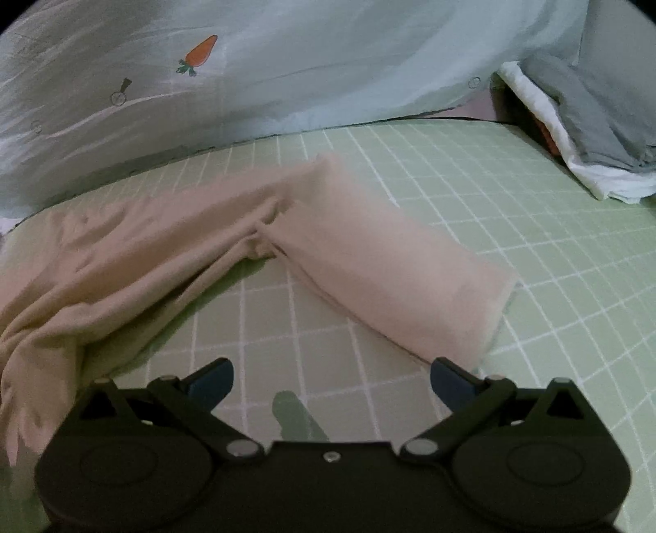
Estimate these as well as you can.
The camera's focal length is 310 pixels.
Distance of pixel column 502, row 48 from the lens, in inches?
14.0in.
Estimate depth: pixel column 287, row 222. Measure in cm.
Its depth is about 27.6cm.
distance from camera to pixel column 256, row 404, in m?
Somewhere near 0.175m.
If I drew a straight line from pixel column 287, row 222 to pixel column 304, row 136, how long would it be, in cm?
Around 24.9cm.
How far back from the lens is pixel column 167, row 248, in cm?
24.3cm from the camera.
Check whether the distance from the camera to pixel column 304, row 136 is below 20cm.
nope
